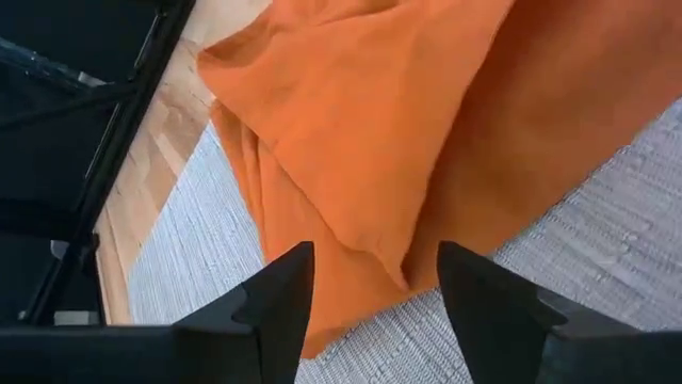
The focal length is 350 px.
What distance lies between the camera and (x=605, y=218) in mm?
109

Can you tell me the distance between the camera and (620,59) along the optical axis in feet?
0.379

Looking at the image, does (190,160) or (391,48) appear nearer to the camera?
(391,48)

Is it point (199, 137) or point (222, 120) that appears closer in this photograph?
point (222, 120)

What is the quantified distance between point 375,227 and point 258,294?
81 millimetres

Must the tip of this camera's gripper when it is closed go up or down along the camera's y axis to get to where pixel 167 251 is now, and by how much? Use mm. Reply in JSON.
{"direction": "down", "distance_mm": 35}

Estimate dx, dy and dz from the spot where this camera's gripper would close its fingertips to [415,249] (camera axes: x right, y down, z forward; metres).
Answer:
(0.019, 0.004, 0.034)

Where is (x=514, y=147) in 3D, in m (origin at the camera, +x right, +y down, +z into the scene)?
(0.064, -0.017, 0.129)

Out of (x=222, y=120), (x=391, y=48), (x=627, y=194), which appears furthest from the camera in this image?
(x=222, y=120)

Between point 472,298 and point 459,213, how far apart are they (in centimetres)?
5.8

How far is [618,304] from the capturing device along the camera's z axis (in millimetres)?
101

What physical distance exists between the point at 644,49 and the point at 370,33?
0.354 ft

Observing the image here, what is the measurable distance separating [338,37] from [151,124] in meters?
0.370

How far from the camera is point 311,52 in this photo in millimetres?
192

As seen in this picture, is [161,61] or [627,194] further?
[161,61]

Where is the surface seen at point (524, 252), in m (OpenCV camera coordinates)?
(0.064, 0.021, 0.122)

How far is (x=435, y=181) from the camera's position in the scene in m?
0.143

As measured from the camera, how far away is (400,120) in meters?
0.148

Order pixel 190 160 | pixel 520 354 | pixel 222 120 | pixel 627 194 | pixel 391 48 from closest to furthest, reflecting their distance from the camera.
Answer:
pixel 520 354 → pixel 627 194 → pixel 391 48 → pixel 222 120 → pixel 190 160

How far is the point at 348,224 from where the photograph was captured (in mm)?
152

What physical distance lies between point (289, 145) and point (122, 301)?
30.6 centimetres

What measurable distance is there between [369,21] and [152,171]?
0.338 meters

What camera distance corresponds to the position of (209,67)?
23.7cm

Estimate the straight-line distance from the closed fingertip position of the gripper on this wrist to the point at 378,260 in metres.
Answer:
0.041

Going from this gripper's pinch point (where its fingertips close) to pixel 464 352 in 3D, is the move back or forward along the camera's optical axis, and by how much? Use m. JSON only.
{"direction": "back", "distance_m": 0.021}

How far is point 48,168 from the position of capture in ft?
1.547

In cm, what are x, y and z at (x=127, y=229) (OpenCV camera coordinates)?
(-25.9, 4.3, 41.1)
